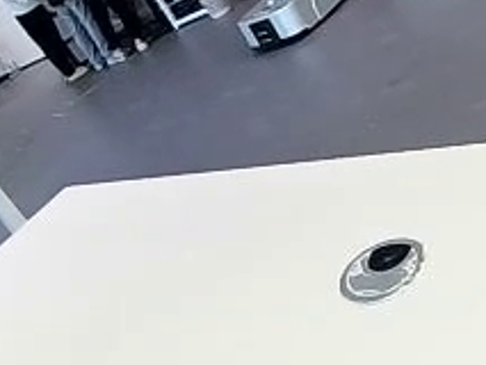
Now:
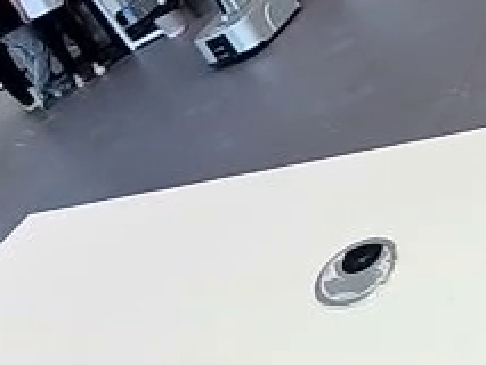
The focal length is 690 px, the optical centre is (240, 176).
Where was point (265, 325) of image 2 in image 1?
[290, 314]
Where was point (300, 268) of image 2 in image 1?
[327, 262]
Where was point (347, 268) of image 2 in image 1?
[374, 265]
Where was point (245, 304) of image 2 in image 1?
[271, 292]
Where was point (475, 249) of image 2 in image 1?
out of view
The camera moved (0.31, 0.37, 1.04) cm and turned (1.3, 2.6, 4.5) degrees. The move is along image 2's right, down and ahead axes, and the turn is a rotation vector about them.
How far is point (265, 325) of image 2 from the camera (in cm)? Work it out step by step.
Match in image 1: (290, 314)
Lens distortion: small
With the camera's turn undone = (290, 314) rotated by (-1.3, -2.6, -4.5) degrees = (270, 327)
Parallax in x = 270 - 265 = 5 px, too small to triangulate
Depth: about 42.6 cm
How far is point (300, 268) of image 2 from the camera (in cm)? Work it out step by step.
Match in image 1: (327, 262)
Lens distortion: small
With the camera's turn undone = (327, 262) rotated by (-1.3, -2.6, -4.5) degrees = (303, 272)
Parallax in y = 272 - 268 = 4 px, too small to triangulate
Depth: about 45.1 cm
